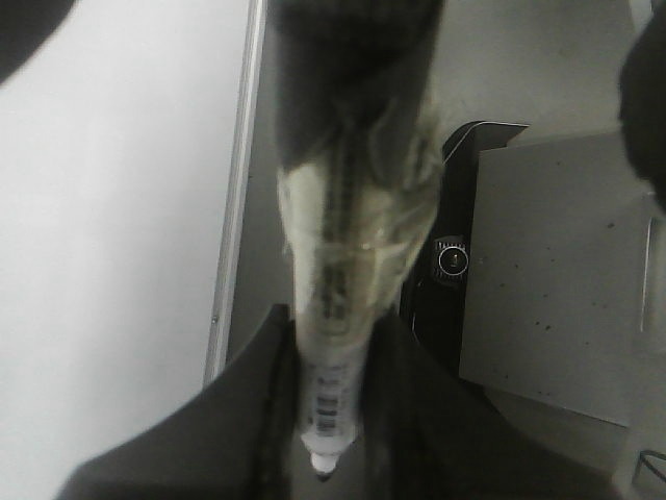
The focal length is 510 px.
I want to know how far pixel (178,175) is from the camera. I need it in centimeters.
Its depth is about 34.5 centimeters.
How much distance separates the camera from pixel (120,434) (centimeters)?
It's roughly 31.8 centimeters from the lens.
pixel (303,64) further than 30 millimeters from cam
yep
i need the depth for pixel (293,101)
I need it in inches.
About 2.7 inches.
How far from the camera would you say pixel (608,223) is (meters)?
Maybe 0.533 meters.
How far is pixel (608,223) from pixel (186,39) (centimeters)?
Best guess: 44.4 centimeters.
